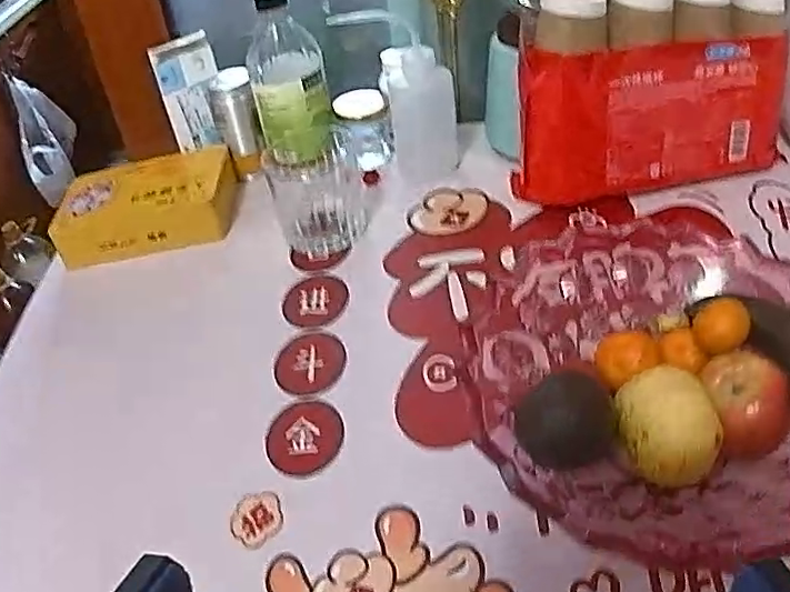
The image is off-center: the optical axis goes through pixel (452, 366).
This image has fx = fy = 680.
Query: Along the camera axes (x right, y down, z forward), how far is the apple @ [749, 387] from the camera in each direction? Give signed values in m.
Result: (0.182, 0.007, 0.391)
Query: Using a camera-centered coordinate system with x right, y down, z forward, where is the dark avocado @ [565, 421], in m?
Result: (0.060, 0.025, 0.363)
